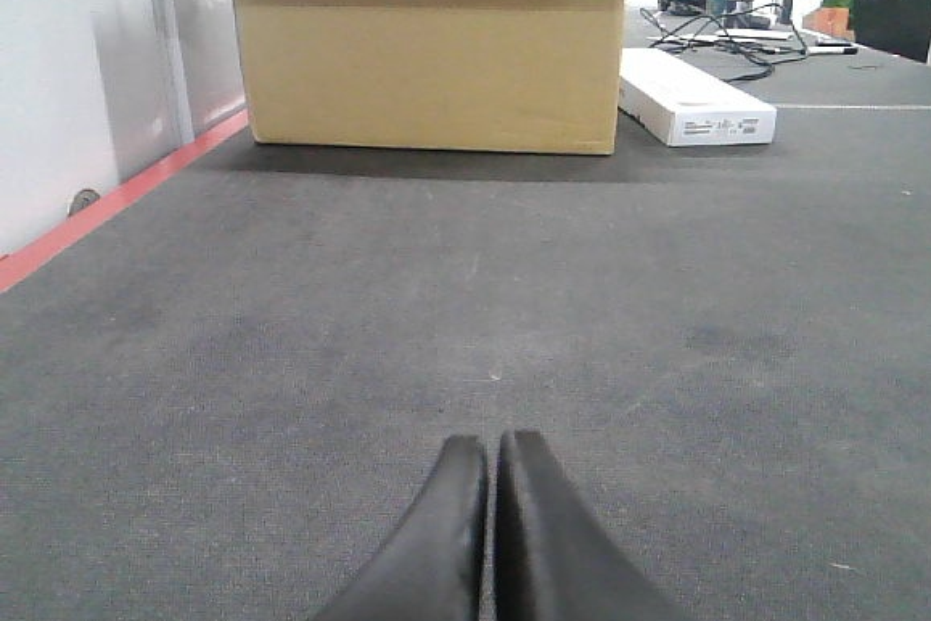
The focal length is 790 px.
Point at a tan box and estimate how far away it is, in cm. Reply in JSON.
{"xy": [426, 42], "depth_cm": 93.6}
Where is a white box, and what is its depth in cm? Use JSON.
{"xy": [684, 105], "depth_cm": 104.8}
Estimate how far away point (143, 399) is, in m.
0.454
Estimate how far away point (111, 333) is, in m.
0.529
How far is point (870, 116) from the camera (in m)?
1.211
